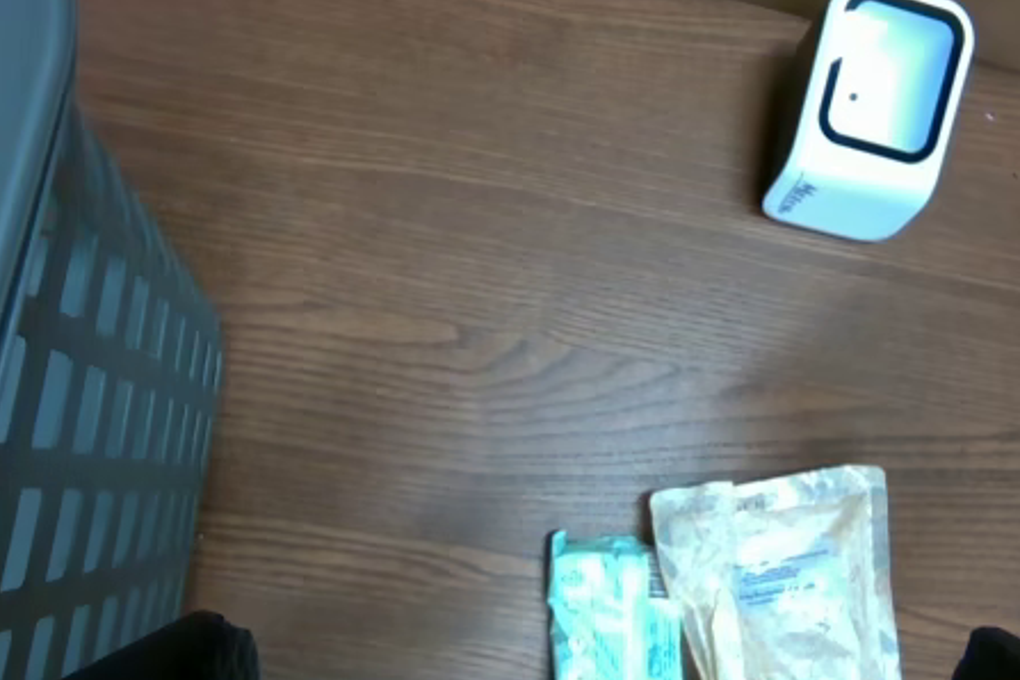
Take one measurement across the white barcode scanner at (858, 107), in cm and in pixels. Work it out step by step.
True size ≈ 9.0 cm
Edges: (795, 90), (949, 132)
Size in the image = sqrt((949 - 795)^2 + (132 - 90)^2) = 160 px
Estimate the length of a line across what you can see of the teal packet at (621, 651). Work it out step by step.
True size ≈ 6.8 cm
Edges: (552, 654), (680, 650)
Size in the image = sqrt((680 - 552)^2 + (654 - 650)^2) = 128 px
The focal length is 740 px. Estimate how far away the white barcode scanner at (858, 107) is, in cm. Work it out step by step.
Distance from the camera = focal length * true size / size in the image = 740 * 9.0 / 160 = 41.6 cm
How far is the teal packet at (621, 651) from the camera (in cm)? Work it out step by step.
Distance from the camera = focal length * true size / size in the image = 740 * 6.8 / 128 = 39.3 cm
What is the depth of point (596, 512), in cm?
42.8
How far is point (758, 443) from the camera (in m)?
0.451
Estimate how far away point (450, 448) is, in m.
0.419
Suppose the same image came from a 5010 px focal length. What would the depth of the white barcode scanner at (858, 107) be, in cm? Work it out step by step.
Distance from the camera = focal length * true size / size in the image = 5010 * 9.0 / 160 = 281.8 cm
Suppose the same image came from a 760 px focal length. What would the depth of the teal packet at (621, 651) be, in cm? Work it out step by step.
Distance from the camera = focal length * true size / size in the image = 760 * 6.8 / 128 = 40.4 cm
